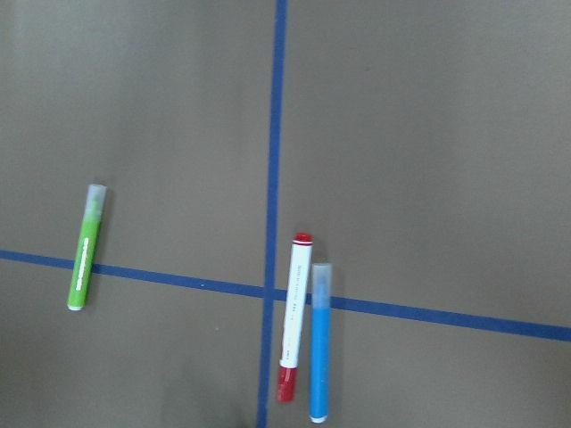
| pixel (365, 86) vs pixel (4, 37) nearer | pixel (365, 86) |
| Euclidean distance pixel (4, 37) to pixel (42, 253) | 24.2 centimeters |
| Distance (pixel (33, 86), pixel (310, 282)) | 36.2 centimeters |
| more remote of pixel (81, 108) and pixel (310, 282) | pixel (81, 108) |
| depth at pixel (75, 399) | 45.2 centimeters |
| d(pixel (81, 108), pixel (75, 399)) | 31.6 centimeters |
